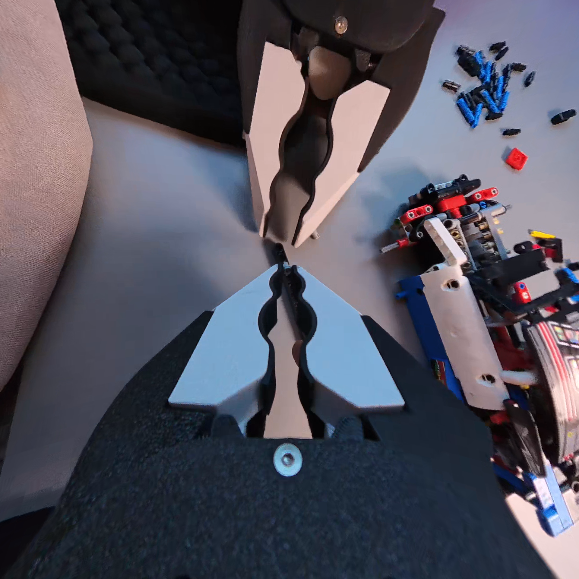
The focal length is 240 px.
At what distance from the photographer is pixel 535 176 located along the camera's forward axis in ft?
0.795

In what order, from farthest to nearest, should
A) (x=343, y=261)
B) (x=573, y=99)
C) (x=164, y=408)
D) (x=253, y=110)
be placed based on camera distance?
(x=573, y=99) → (x=343, y=261) → (x=253, y=110) → (x=164, y=408)

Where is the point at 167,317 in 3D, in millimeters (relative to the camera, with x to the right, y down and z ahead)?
(-85, 20, 170)

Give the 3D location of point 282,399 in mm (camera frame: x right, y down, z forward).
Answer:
(-5, 80, 176)

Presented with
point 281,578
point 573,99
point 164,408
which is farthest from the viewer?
point 573,99

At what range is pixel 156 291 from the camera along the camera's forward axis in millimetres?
171

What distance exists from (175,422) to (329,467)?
0.124 ft

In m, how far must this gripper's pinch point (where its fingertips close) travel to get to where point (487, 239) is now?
0.159

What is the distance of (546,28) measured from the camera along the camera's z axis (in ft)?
0.886

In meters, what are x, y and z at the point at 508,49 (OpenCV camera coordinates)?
(0.232, -0.254, 0.257)

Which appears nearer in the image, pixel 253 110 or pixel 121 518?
pixel 121 518

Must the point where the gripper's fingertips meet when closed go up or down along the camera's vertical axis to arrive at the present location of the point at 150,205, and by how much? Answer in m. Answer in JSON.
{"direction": "up", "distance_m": 0.047}

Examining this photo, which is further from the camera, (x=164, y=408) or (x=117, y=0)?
(x=117, y=0)

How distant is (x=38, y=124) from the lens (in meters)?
0.128

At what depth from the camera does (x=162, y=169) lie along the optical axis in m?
0.181

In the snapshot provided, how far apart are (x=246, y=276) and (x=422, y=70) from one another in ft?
0.503

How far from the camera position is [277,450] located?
51mm

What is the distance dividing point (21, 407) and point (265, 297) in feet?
0.573

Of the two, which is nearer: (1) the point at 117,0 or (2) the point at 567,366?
(2) the point at 567,366

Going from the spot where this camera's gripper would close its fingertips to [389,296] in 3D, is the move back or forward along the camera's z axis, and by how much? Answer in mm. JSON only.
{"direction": "forward", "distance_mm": 48}

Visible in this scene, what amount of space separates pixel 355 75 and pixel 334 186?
0.057 metres

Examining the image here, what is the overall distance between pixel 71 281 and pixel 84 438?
0.101 meters

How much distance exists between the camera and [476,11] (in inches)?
10.04

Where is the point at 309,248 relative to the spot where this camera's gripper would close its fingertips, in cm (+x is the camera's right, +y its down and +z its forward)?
(1.6, -1.8, 4.1)

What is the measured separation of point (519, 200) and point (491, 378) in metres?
0.187

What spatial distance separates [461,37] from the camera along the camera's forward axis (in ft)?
0.812

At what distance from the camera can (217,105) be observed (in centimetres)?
17.5
